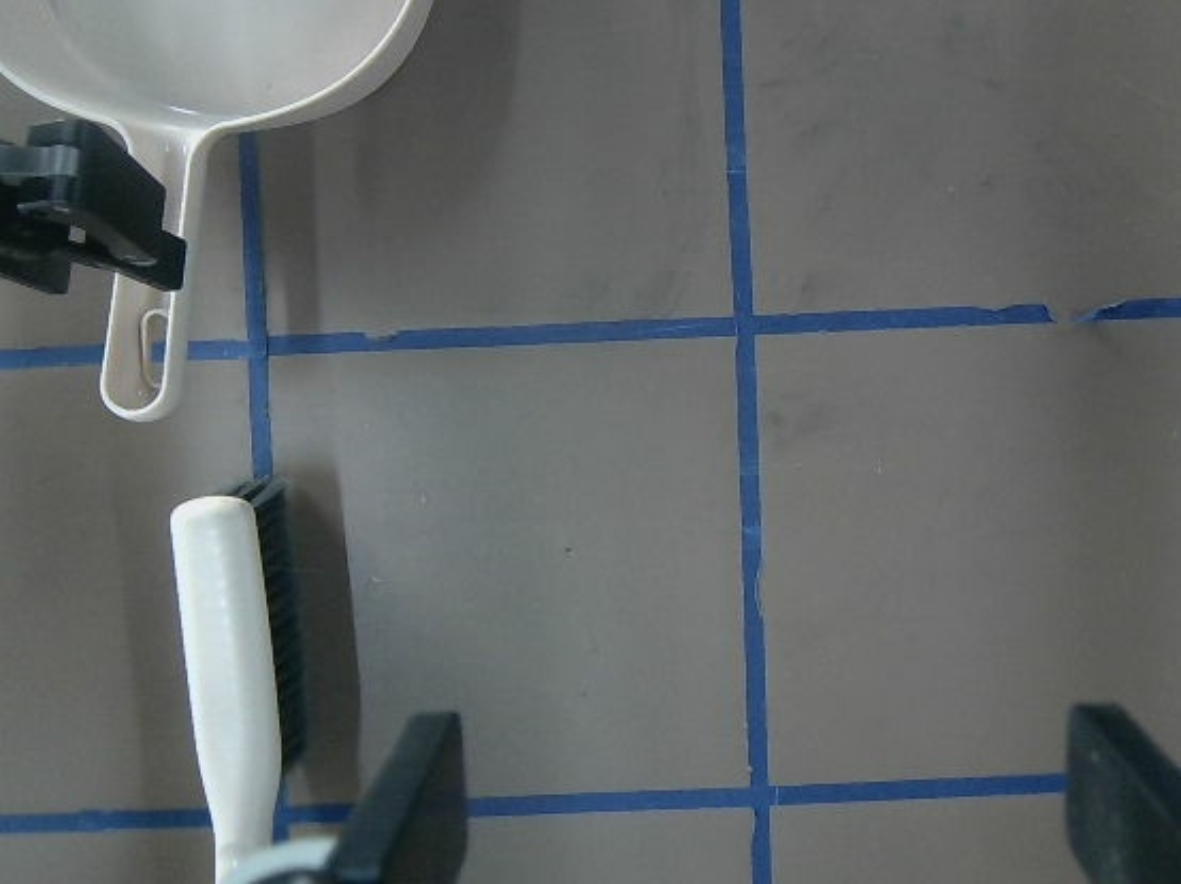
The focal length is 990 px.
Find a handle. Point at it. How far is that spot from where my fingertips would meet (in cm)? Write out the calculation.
Where the fingertips would meet: at (761, 736), depth ≈ 16.0 cm
Handle: at (220, 584), depth ≈ 44.1 cm
Ahead = object depth - fingertip depth = 44.1 - 16.0 = 28.1 cm
Right of the fingertips ≈ -22.3 cm
Down from the fingertips ≈ 3.8 cm
Total distance = sqrt(ahead^2 + right^2 + down^2) = sqrt(28.1^2 + (-22.3)^2 + 3.8^2) = 36.1 cm
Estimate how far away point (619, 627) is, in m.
0.498
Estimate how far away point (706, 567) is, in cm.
49.7
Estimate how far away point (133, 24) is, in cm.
48.7
